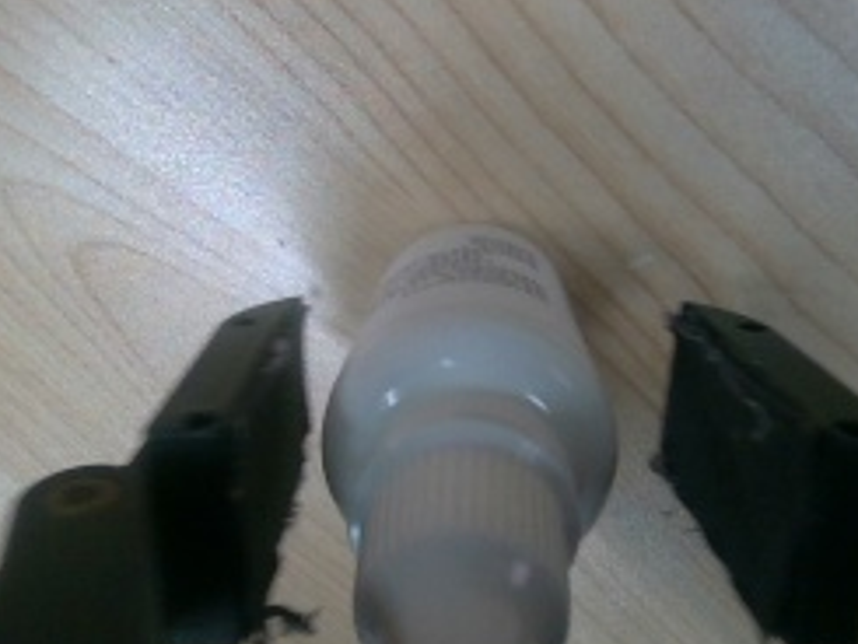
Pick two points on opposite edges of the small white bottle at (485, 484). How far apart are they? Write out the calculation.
True size ≈ 2.8 cm
Edge pixels: (330, 484), (611, 484)
Apparent size = 611 - 330 = 281 px
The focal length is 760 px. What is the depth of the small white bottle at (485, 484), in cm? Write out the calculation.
Depth = focal length · true size / apparent size = 760 · 2.8 / 281 = 7.6 cm
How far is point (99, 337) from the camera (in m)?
0.13
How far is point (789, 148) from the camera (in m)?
0.11
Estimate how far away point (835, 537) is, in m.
0.07
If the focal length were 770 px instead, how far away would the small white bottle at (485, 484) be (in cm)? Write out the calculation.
Depth = focal length · true size / apparent size = 770 · 2.8 / 281 = 7.7 cm
